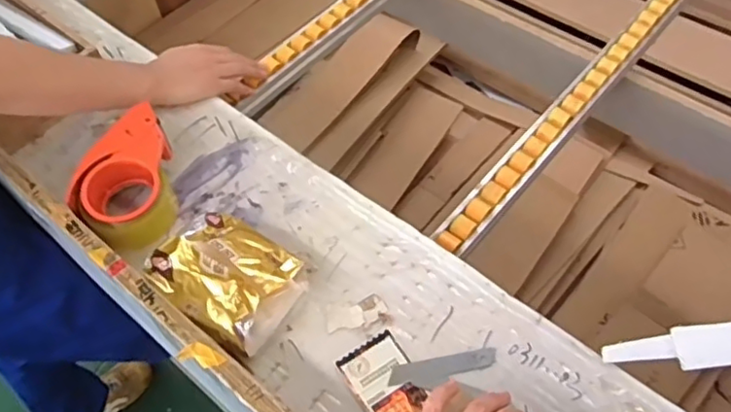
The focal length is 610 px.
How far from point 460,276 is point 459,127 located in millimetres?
947

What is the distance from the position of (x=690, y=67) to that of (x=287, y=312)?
1640 millimetres

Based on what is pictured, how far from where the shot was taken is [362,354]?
0.590m

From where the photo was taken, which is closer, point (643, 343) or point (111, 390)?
point (643, 343)

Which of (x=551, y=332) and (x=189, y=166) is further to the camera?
(x=189, y=166)

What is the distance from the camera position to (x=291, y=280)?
1.994ft

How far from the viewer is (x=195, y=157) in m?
0.733

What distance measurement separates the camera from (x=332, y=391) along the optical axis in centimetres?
57.6

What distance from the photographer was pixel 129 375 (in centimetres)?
148.5

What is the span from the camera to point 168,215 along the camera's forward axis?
70.0cm

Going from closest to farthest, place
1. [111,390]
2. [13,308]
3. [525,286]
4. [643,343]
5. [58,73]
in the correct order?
[643,343], [58,73], [13,308], [525,286], [111,390]

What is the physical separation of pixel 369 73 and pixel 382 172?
27.9 cm

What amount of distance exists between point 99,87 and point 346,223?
334 millimetres

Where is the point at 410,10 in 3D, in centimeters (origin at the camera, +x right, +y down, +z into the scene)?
(8.0, -34.8, 108.3)

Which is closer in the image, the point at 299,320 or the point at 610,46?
the point at 299,320

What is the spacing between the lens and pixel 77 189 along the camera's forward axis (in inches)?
25.57

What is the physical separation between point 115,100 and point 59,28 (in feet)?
0.542

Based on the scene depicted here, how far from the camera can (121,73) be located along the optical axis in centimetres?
73.7

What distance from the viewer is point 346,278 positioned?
0.639 m

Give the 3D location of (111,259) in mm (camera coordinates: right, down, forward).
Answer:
(-245, 52, 588)

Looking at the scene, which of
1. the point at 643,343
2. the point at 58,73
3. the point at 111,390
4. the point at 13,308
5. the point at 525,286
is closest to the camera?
the point at 643,343

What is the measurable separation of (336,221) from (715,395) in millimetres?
863

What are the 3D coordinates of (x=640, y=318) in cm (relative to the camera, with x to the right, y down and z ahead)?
(52.7, 21.5, 116.8)
